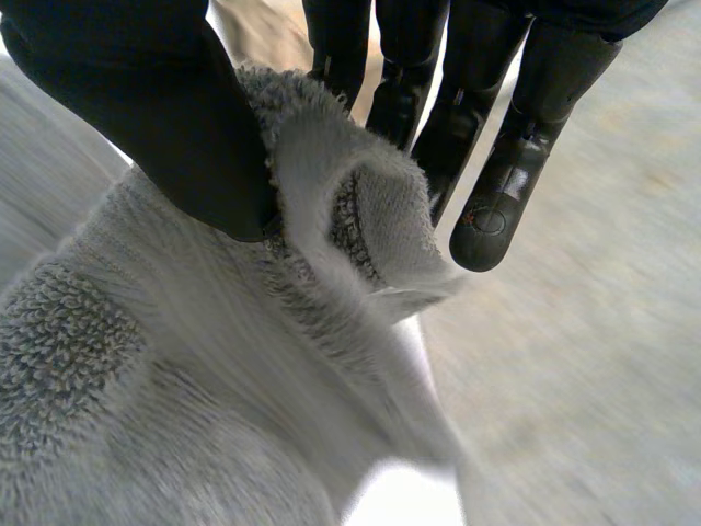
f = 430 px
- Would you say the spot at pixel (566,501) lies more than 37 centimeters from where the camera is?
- yes
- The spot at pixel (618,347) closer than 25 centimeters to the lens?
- no
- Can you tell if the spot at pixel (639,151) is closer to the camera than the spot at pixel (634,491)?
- no
